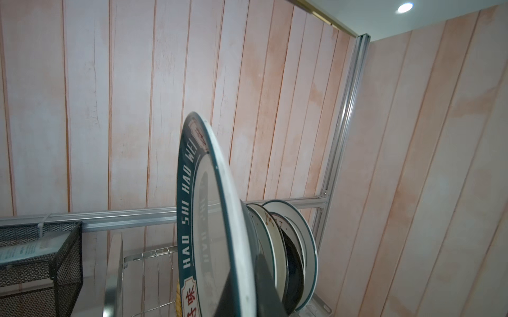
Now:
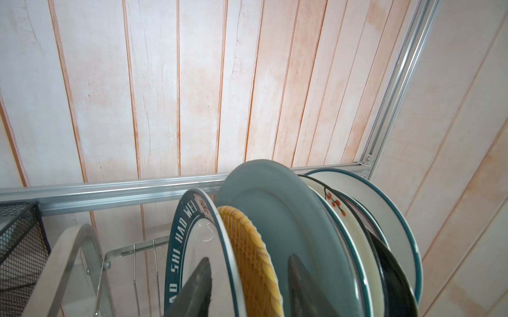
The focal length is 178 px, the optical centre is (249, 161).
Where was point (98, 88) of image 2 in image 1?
[128, 147]
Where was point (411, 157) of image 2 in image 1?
[353, 192]
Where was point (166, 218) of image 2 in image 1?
[161, 240]
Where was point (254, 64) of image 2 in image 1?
[232, 129]
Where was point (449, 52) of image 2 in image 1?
[367, 120]
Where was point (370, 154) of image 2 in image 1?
[326, 189]
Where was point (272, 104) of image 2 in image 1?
[245, 154]
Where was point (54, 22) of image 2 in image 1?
[110, 112]
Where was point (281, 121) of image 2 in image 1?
[252, 165]
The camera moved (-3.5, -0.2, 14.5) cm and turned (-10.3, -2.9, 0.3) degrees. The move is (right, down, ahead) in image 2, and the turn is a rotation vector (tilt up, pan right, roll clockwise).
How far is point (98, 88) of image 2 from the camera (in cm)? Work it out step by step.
Same point in image 1: (128, 147)
Lens distortion: small
With the camera's turn undone = (128, 147) rotated by (10.3, 2.9, -0.3) degrees = (137, 116)
Shift in x = 137 - 98 = 39 px
Pixels from centre = 137 - 249 = -112 px
Depth = (focal length * move right - pixels from centre * move ahead) / shift = (178 * (-3.5) - (-112) * 14.5) / 39 = (-623 - (-1624)) / 39 = 1001 / 39 = 25.7 cm
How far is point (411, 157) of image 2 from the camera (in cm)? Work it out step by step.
Same point in image 1: (353, 192)
Lens distortion: small
With the camera's turn undone = (353, 192) rotated by (10.3, 2.9, -0.3) degrees = (364, 160)
Shift in x = 364 - 411 = -47 px
Pixels from centre = 364 - 249 = 115 px
Depth = (focal length * move right - pixels from centre * move ahead) / shift = (178 * (-3.5) - 115 * 14.5) / (-47) = (-623 - 1667.5) / (-47) = -2290.5 / (-47) = 48.7 cm
